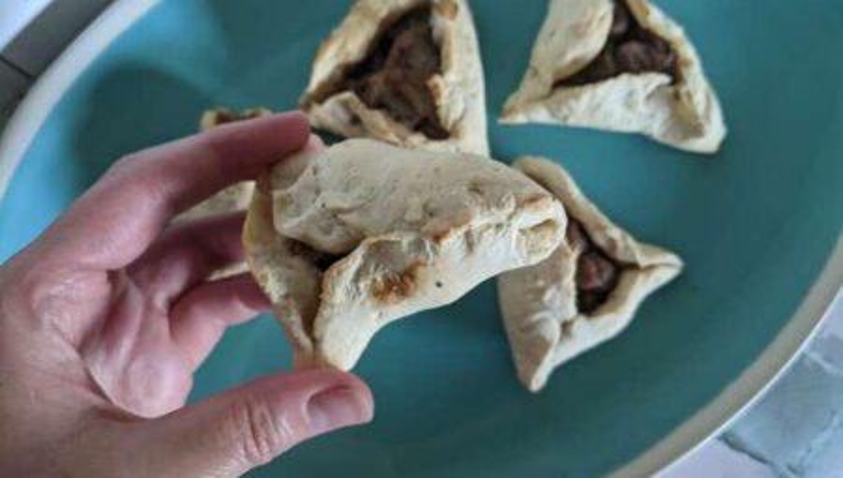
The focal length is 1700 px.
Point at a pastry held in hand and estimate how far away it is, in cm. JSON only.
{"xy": [386, 237], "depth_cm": 46.0}
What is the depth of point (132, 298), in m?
0.577
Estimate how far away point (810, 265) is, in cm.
61.1
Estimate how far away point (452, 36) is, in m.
0.617
